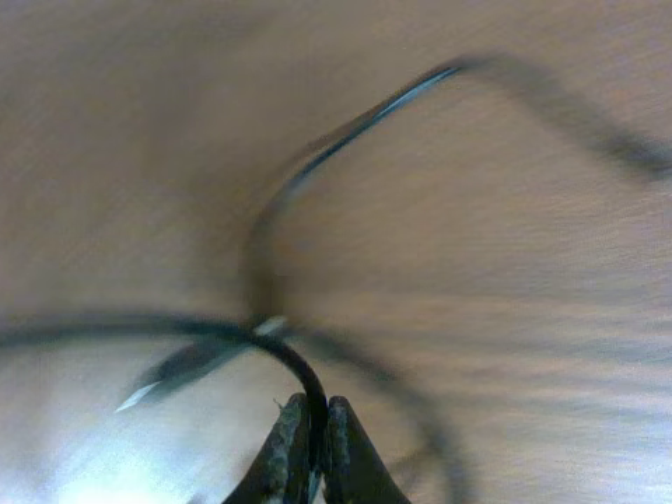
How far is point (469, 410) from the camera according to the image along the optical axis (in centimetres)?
16.7

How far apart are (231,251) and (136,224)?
0.170ft

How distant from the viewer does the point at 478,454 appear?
0.166 meters

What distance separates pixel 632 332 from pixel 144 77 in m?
0.229

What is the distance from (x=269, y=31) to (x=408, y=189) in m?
0.095

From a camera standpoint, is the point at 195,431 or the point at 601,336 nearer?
the point at 601,336

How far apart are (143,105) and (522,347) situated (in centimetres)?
19.6

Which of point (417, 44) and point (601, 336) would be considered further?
point (417, 44)

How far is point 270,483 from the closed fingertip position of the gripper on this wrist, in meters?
0.037

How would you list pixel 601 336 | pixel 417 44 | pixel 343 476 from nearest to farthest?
pixel 343 476
pixel 601 336
pixel 417 44

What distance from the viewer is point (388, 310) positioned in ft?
0.582

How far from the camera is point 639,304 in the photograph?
0.511ft

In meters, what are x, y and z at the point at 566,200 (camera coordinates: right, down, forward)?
(0.082, -0.018, 0.164)

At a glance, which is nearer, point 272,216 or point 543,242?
point 543,242

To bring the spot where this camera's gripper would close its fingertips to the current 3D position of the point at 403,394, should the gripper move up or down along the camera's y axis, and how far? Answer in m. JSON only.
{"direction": "down", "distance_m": 0.019}

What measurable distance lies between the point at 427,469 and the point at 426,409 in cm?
2.2

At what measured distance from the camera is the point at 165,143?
0.685 feet

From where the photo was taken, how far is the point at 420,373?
17.3 centimetres

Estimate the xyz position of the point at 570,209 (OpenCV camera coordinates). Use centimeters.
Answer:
(8.3, -1.5, 16.3)

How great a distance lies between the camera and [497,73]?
17.3 centimetres

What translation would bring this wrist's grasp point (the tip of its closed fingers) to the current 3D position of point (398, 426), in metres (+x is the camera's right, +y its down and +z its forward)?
(0.026, 0.032, 0.079)

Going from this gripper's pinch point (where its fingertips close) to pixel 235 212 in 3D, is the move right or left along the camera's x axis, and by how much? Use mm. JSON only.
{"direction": "left", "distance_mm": 41}

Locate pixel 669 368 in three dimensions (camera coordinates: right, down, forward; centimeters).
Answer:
(11.0, 3.9, 15.2)

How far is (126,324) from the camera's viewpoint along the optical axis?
20.8 cm

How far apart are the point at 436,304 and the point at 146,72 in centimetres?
17.2

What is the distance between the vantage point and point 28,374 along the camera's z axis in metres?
0.221

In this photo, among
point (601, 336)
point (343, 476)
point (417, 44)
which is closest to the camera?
point (343, 476)
